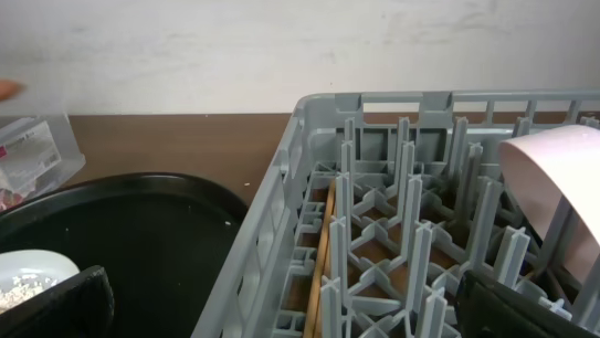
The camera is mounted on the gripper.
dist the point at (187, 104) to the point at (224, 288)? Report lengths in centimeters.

54.7 cm.

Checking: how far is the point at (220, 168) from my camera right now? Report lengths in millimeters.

493 mm.

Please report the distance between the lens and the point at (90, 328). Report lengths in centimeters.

8.4 cm.

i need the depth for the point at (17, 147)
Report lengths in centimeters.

40.9 cm.

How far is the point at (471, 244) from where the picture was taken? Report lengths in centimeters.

29.5 cm.

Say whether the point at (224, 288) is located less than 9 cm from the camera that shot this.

Nope.

